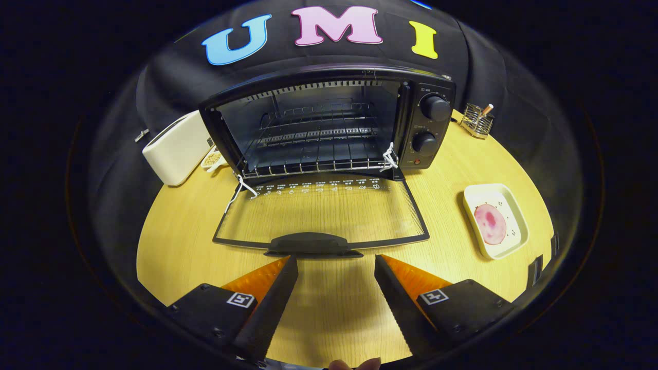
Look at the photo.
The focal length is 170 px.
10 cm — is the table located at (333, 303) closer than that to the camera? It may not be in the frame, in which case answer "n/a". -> no
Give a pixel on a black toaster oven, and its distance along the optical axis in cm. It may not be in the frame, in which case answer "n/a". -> (432, 128), 19 cm
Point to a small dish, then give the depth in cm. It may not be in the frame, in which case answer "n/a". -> (213, 161), 33 cm
